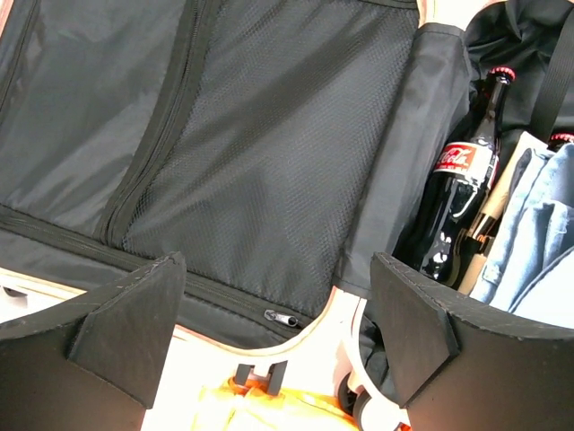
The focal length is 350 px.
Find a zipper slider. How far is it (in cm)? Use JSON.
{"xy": [290, 321], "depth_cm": 30.4}
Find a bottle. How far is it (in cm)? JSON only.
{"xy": [459, 184], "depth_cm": 35.2}
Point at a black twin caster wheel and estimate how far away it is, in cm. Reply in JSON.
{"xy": [353, 404], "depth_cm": 36.3}
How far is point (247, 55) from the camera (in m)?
0.345
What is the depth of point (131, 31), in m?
0.344
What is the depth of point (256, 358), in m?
0.290
